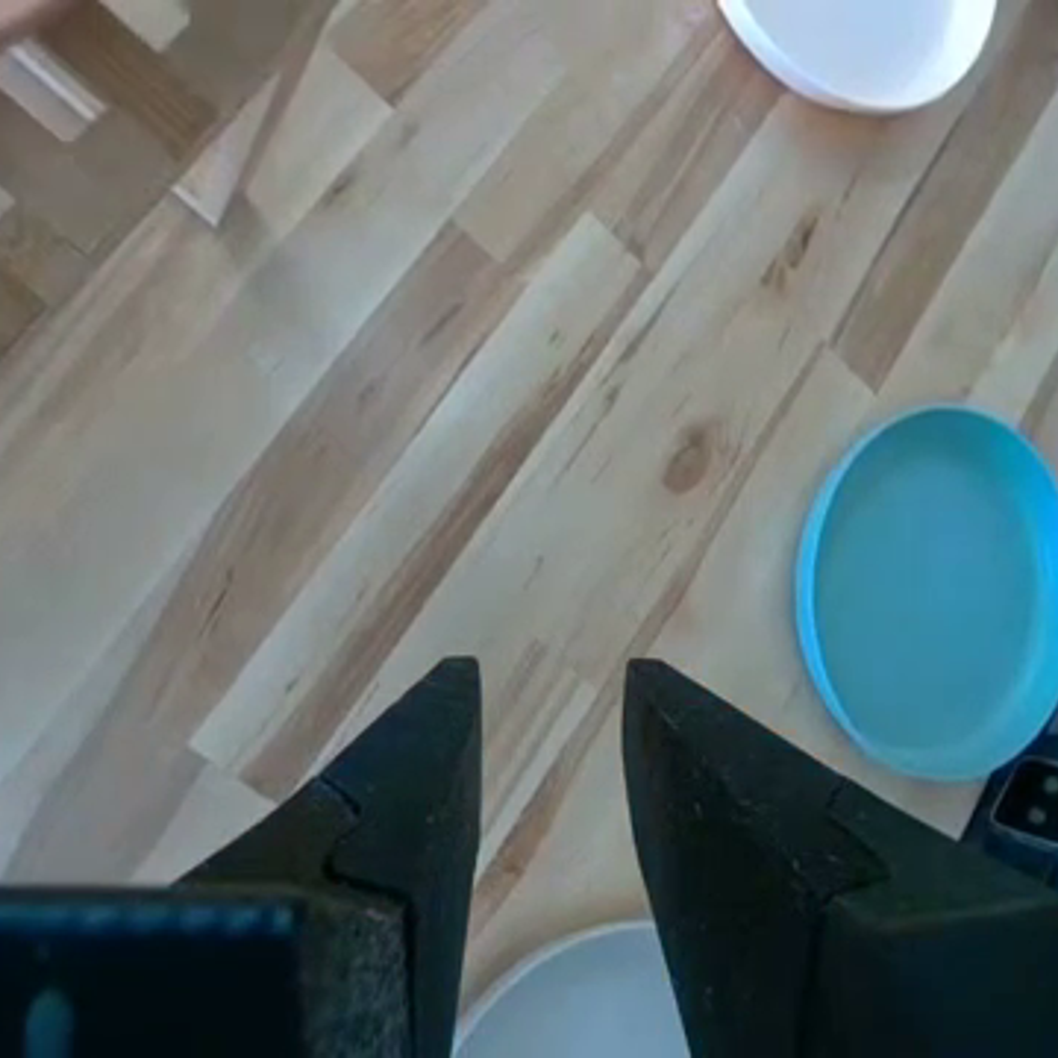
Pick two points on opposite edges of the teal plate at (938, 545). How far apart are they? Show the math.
Actual span: about 18.8 cm
Edges: (940, 407), (940, 777)
Span in pixels = 777 - 407 = 370 px
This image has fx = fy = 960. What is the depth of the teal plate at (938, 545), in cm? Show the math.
Distance from the camera = focal length * actual span / span in pixels = 960 * 18.8 / 370 = 48.8 cm
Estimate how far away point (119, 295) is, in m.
0.35
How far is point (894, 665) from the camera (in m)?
0.48
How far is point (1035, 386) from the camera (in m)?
0.53
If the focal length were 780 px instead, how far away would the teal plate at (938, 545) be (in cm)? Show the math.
Distance from the camera = focal length * actual span / span in pixels = 780 * 18.8 / 370 = 39.6 cm
